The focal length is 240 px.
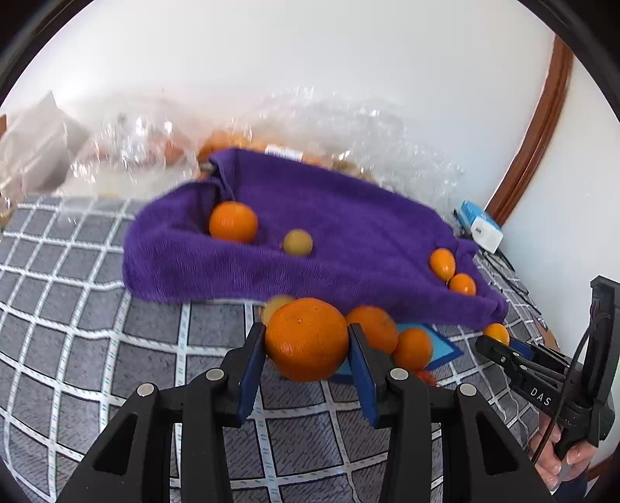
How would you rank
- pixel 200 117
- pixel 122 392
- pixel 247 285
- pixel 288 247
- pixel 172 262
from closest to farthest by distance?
pixel 122 392
pixel 172 262
pixel 247 285
pixel 288 247
pixel 200 117

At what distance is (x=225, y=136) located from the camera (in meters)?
0.315

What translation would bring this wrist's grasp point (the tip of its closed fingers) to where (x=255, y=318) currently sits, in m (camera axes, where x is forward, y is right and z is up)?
(0.022, -0.034, 0.001)

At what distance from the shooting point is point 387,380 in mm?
72

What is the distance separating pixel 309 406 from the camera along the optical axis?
120 mm

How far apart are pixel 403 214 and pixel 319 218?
0.158 metres

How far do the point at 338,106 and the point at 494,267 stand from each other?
17.26 inches

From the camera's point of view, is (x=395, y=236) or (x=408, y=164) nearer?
(x=395, y=236)

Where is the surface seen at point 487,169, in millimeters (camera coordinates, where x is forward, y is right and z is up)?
(480, 497, 275)

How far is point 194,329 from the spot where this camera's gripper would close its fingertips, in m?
0.071

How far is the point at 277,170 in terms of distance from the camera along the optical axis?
0.962ft

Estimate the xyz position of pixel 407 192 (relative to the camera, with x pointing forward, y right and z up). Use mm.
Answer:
(382, 176, 135)

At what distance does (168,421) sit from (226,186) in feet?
0.694

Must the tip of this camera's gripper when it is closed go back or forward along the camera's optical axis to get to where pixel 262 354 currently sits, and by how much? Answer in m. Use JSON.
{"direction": "back", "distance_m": 0.033}

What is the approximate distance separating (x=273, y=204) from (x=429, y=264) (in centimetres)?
20.2

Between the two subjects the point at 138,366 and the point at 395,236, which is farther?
the point at 395,236

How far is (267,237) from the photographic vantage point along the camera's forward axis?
0.208 m

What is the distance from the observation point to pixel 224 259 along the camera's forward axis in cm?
14.0

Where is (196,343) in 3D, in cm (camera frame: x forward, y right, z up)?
(12.7, -6.7, -4.5)

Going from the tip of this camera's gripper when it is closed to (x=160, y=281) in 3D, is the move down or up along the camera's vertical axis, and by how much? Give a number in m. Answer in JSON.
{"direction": "up", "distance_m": 0.026}

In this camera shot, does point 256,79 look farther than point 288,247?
Yes

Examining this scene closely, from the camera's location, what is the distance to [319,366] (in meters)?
0.096

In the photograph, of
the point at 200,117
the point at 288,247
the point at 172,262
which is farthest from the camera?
the point at 200,117

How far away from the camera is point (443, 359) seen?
17.6 cm

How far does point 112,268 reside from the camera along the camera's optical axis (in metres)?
0.136

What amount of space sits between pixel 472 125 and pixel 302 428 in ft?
2.146

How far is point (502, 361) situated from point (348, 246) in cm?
19.3
